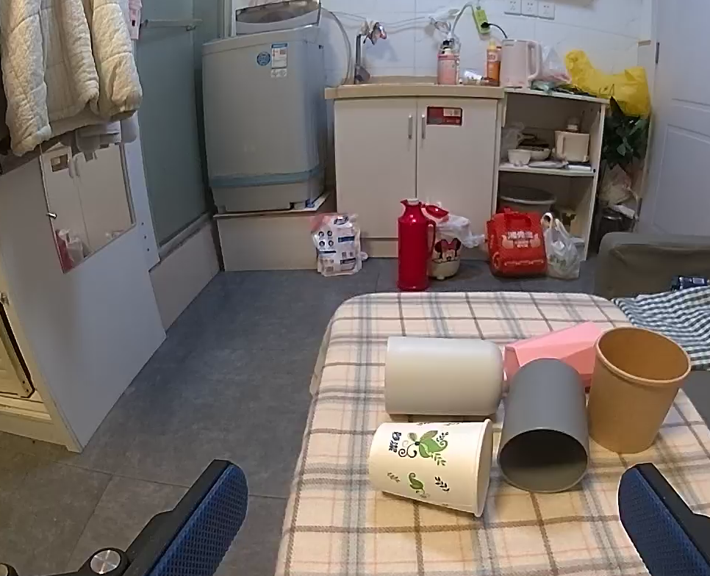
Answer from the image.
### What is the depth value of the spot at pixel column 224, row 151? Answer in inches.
Its depth is about 75.2 inches.

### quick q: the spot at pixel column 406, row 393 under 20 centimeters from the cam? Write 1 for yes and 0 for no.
0

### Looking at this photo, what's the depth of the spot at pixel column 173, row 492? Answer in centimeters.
Roughly 94.7 centimeters from the viewpoint.

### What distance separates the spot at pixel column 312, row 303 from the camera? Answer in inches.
Its depth is about 70.0 inches.

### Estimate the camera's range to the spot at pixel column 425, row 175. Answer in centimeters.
Its depth is about 192.9 centimeters.

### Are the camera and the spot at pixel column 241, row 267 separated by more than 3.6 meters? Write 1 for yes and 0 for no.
0

